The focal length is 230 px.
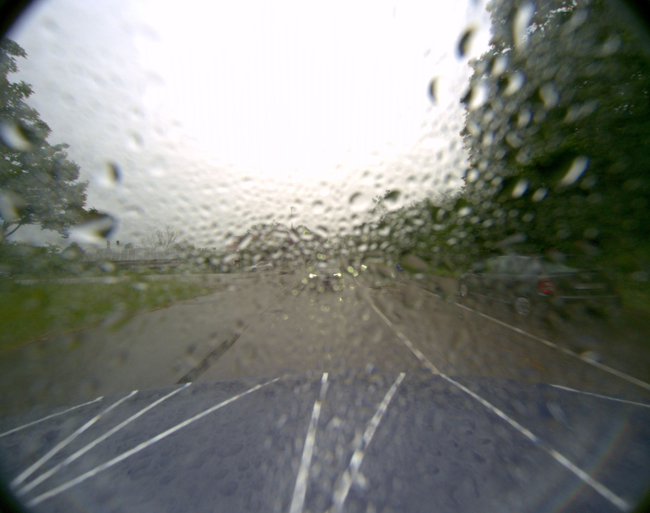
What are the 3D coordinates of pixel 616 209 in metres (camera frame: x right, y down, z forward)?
(11.49, -1.97, 9.04)

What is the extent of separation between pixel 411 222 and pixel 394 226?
3973mm

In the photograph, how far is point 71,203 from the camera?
39.3ft

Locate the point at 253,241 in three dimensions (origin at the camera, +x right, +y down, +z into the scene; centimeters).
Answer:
(-1263, -306, 3989)

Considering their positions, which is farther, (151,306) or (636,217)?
(636,217)

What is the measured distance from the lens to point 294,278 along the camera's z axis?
1888 centimetres

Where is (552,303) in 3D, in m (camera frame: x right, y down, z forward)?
(4.27, 0.84, 4.30)

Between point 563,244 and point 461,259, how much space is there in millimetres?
5431

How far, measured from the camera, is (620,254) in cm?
878

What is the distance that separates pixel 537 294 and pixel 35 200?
20.9 metres

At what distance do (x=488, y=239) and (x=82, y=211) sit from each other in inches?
912

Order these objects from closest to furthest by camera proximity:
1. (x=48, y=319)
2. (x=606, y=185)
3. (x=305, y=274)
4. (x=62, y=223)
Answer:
(x=48, y=319)
(x=606, y=185)
(x=62, y=223)
(x=305, y=274)

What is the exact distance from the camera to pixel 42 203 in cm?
1161

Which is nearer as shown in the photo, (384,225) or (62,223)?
(62,223)

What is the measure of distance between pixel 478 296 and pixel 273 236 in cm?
4132

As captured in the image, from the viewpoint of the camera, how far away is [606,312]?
380 cm

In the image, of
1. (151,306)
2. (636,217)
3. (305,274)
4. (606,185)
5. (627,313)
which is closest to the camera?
(627,313)

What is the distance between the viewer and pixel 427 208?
23373mm

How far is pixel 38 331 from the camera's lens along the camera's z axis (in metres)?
4.89

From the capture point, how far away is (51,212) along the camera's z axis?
11.2m

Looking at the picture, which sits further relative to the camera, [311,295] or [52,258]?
[52,258]

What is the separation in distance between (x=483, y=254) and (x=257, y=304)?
43.9 feet

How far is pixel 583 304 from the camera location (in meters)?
3.83
